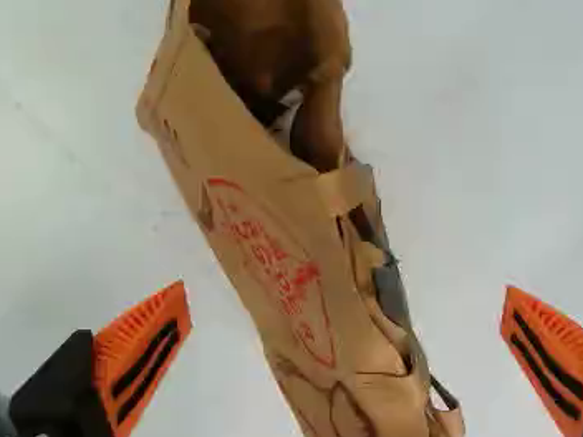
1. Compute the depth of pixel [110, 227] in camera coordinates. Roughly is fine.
roughly 19 in
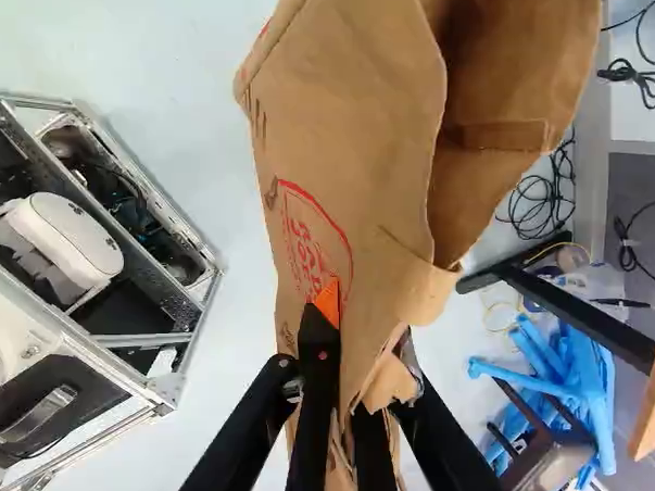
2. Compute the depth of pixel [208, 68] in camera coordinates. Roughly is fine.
roughly 28 in
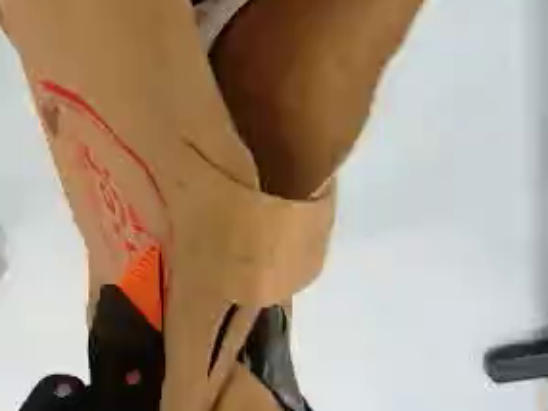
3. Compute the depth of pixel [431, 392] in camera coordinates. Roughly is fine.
roughly 42 in
